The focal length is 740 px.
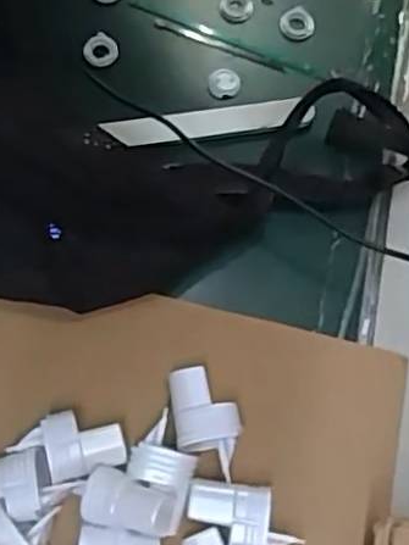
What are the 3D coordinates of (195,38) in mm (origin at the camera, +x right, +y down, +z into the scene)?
(-6, -164, 512)

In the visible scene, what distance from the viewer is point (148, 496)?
40.7cm

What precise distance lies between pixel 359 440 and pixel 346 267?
10.4 centimetres

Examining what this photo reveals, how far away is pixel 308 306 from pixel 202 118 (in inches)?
5.71

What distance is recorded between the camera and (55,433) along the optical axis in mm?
406

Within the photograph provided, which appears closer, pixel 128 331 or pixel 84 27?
pixel 128 331

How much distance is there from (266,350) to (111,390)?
9.6 centimetres

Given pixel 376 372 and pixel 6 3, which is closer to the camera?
pixel 376 372

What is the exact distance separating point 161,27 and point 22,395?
0.884 feet

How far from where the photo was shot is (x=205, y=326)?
452 mm

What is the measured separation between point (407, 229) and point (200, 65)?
176 mm

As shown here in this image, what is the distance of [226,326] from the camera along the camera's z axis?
0.453 metres

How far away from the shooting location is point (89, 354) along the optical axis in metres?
0.432

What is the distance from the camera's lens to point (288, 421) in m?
0.445

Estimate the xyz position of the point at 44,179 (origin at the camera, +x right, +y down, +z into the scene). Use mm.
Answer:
(-98, -57, 446)

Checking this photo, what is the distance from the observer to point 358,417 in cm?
44.9

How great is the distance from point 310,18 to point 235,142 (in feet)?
0.401

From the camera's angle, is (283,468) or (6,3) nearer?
(283,468)

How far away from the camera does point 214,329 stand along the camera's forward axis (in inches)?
17.79

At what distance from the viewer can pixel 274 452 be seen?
1.440 feet

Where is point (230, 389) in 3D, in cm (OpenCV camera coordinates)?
(1.5, 6.8, 44.4)
